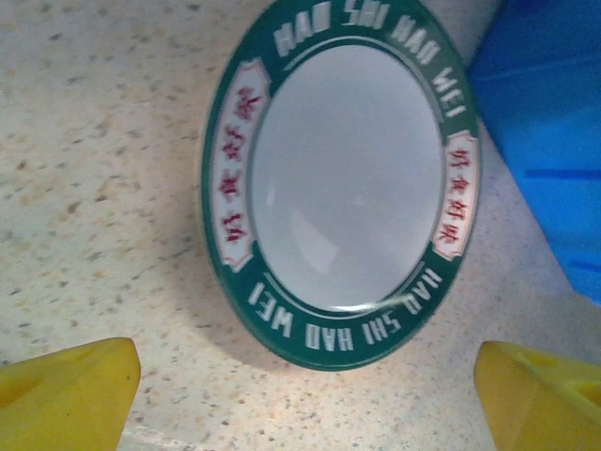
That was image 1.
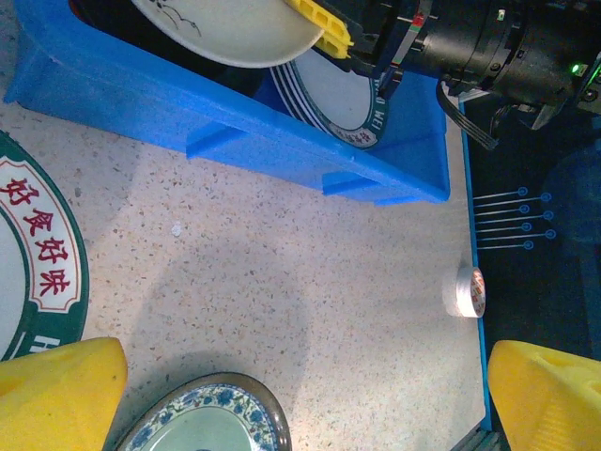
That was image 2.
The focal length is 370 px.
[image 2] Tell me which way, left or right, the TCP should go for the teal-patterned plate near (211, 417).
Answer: Left
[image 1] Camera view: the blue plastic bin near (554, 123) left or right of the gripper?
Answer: Right
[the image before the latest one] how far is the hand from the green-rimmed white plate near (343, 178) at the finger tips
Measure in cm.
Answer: 10.4 centimetres
